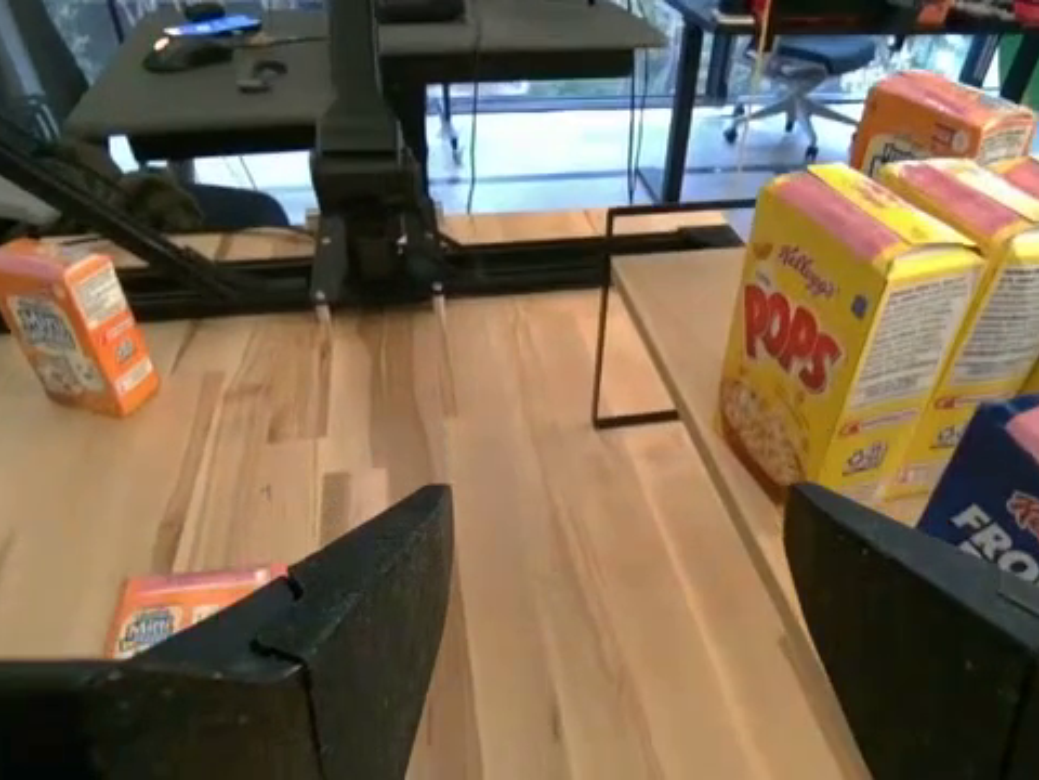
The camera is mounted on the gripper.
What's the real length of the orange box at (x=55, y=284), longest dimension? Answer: around 138mm
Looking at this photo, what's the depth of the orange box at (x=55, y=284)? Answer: Depth: 466mm.
